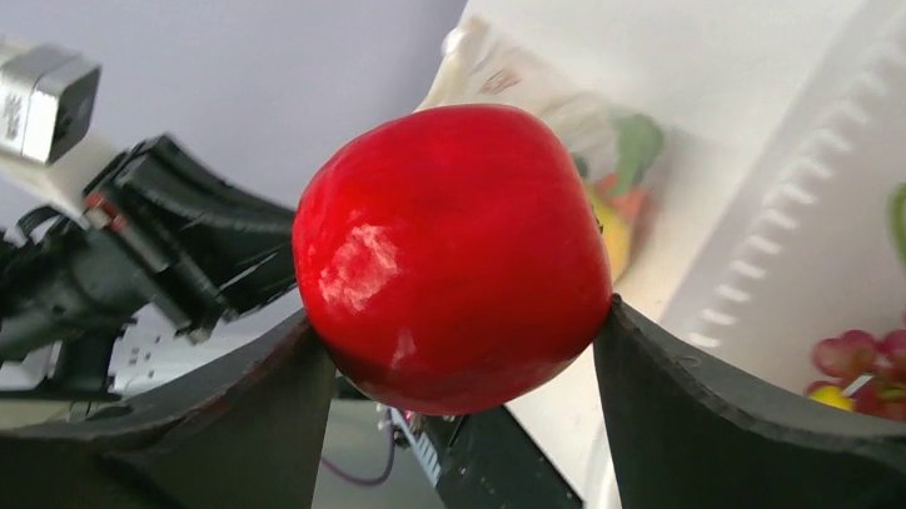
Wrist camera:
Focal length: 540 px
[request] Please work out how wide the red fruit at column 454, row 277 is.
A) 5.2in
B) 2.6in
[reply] B
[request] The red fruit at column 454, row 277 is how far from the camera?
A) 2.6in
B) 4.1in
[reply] B
